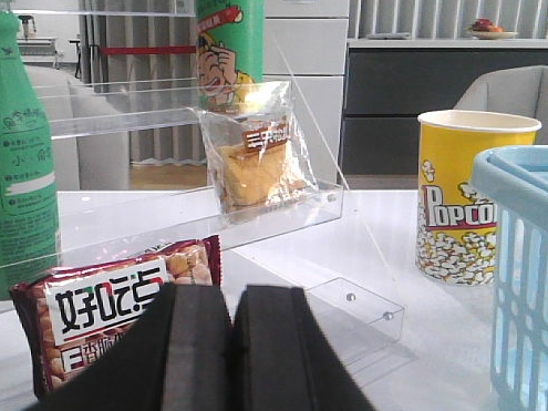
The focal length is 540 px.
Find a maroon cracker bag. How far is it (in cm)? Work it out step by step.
Location: (79, 310)
Endpoints: (28, 341), (193, 240)
Span in pixels = √((193 − 28)² + (341 − 240)²) = 193 px
True span ≈ 12.4 cm
Distance = focal length × true span ÷ span in pixels = 540 × 12.4 ÷ 193 = 34.7 cm
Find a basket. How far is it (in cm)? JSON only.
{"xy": [536, 183], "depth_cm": 31.3}
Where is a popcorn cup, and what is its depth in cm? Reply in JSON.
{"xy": [455, 216], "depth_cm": 57.4}
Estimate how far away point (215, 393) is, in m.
0.081
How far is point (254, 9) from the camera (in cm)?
49.7
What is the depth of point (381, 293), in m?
0.587
